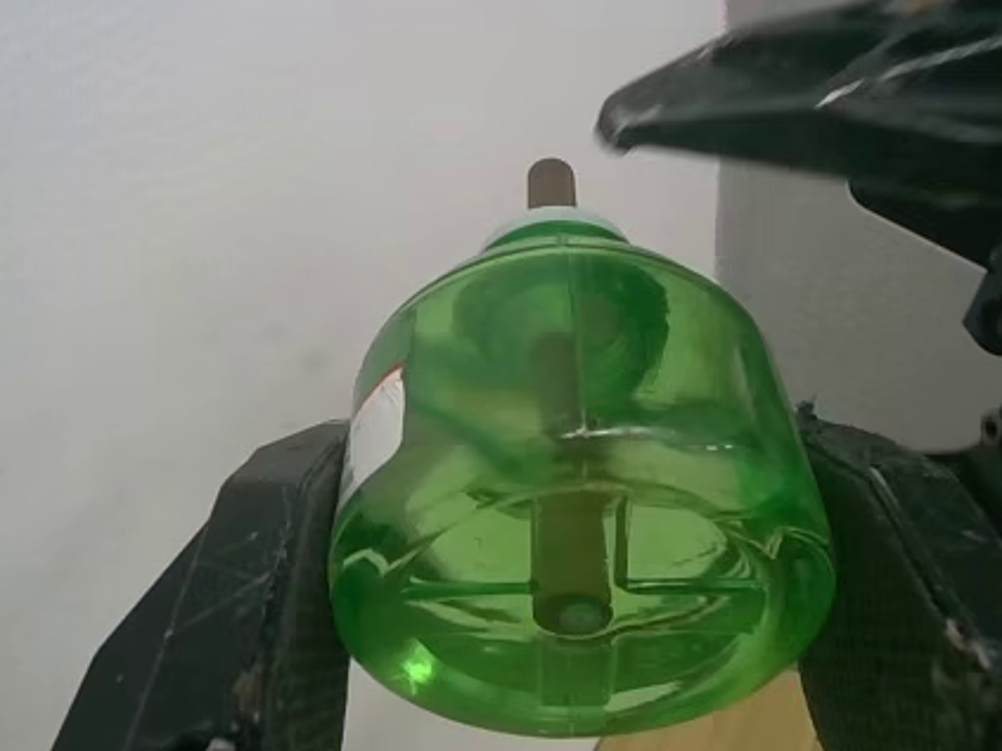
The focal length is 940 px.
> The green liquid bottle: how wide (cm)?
4.7 cm or so.
